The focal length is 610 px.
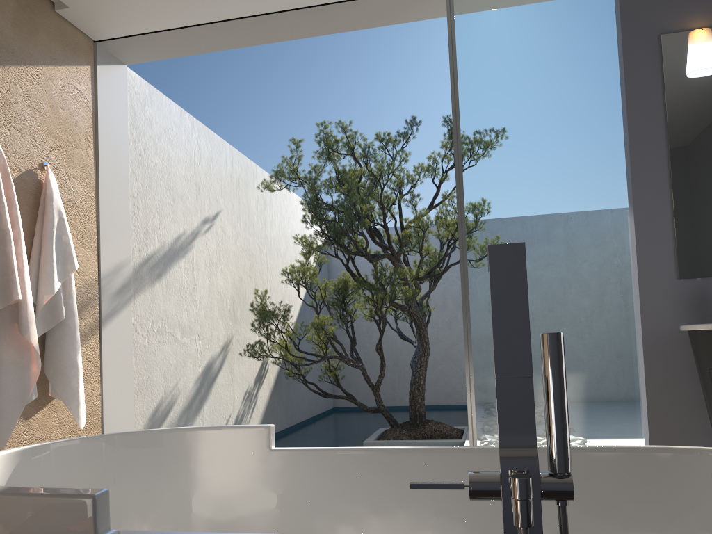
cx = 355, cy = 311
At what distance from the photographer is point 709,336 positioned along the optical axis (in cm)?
258

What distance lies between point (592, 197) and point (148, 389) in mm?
3202

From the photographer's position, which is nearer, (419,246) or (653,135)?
(653,135)

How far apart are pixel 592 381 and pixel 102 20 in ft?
11.7

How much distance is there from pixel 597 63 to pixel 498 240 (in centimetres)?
110

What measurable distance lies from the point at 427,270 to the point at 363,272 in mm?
2997

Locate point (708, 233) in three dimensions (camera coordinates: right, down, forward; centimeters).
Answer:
(177, -39, 308)

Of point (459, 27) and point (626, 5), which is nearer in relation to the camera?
point (626, 5)

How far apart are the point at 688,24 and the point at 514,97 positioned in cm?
91

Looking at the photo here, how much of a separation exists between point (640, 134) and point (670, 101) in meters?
0.21

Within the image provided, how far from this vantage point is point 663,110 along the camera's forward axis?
317cm

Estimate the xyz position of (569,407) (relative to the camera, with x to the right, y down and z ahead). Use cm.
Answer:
(115, 52, 330)

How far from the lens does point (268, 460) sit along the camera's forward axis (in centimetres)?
189

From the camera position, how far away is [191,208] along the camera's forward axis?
5.23 metres

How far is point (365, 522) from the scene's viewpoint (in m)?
1.80

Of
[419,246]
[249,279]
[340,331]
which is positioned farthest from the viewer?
[340,331]

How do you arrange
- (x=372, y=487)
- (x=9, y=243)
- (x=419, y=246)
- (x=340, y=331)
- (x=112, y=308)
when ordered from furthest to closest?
(x=340, y=331) → (x=419, y=246) → (x=112, y=308) → (x=9, y=243) → (x=372, y=487)

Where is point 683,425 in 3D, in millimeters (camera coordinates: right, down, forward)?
(1638, 568, 3079)

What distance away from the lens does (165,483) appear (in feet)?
6.24

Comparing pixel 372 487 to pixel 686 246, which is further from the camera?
pixel 686 246

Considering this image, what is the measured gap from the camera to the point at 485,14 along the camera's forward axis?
3.49m

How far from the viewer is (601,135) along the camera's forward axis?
10.9ft

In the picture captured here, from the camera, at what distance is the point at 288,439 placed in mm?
6788
